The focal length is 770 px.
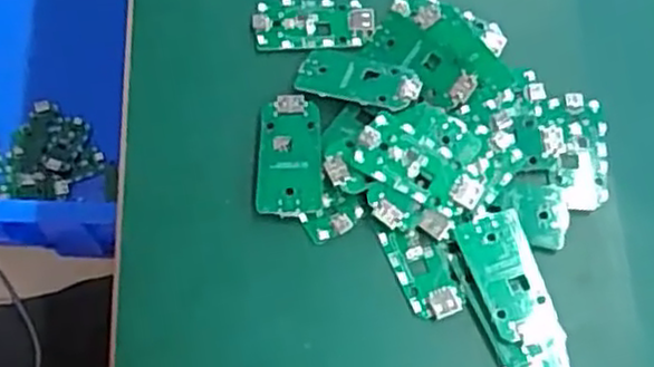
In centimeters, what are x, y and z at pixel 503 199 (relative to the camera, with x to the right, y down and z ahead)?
(8.8, 0.8, 38.2)

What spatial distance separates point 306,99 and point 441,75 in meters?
0.072

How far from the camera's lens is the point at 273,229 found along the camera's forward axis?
380 millimetres

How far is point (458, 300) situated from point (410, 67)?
0.126 meters

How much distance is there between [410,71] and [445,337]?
139mm

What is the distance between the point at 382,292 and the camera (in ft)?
1.214

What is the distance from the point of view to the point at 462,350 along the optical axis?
1.176ft

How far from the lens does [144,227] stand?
383 millimetres

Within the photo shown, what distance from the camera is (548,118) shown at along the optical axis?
1.320 feet

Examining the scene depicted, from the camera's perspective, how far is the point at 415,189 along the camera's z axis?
37.7 centimetres

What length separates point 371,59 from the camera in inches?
16.21

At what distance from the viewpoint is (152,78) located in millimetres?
434

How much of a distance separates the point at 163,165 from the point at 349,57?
0.113 metres

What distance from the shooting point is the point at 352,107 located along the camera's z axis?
39.8cm

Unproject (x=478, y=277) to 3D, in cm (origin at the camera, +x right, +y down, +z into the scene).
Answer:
(7.1, 4.4, 36.3)

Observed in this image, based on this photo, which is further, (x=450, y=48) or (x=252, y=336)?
(x=450, y=48)

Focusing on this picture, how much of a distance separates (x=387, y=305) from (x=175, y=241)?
107 millimetres

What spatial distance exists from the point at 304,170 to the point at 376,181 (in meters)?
0.037

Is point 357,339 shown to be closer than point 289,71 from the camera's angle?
Yes

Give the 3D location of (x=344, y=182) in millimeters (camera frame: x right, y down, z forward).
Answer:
(9, -1, 382)
